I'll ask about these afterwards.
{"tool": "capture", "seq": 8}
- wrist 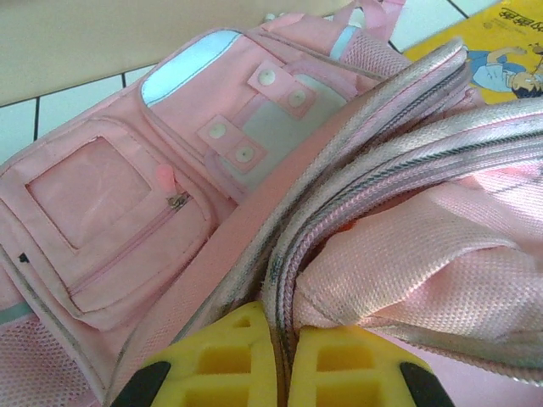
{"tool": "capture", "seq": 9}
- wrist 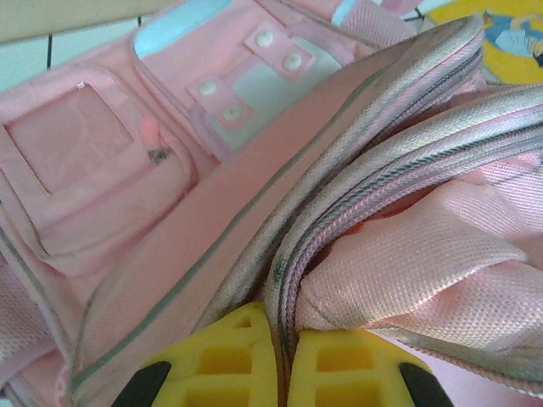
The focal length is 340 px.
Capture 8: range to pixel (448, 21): 38.1 centimetres
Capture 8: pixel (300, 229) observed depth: 8.2 centimetres
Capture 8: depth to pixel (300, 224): 8.3 centimetres
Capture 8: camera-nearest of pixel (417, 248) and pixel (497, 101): Pixel (417, 248)
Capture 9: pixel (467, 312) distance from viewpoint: 6.9 centimetres
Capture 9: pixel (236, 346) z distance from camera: 7.0 centimetres
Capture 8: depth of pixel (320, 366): 6.7 centimetres
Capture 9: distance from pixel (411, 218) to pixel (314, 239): 2.3 centimetres
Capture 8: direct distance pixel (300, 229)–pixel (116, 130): 24.4 centimetres
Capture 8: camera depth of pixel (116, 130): 27.4 centimetres
